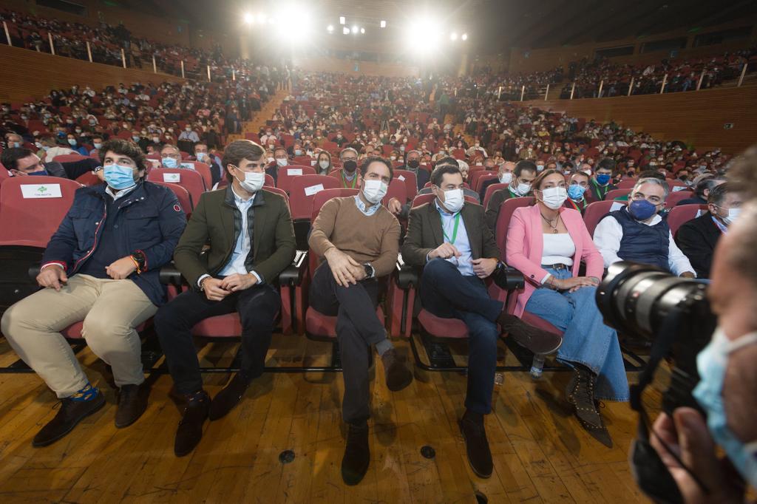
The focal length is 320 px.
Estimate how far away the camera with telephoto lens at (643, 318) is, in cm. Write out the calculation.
Edge pixels: (663, 271), (663, 409)
Physical size ≈ 24.6 cm
Apparent size = 409 − 271 = 138 px
Distance = focal length × physical size / apparent size = 320 × 24.6 / 138 = 57.0 cm
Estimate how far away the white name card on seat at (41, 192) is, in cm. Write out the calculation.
Edge pixels: (21, 192), (61, 191)
Physical size ≈ 24.1 cm
Apparent size = √((61 − 21)² + (192 − 191)²) = 40 px
Distance = focal length × physical size / apparent size = 320 × 24.1 / 40 = 192.8 cm
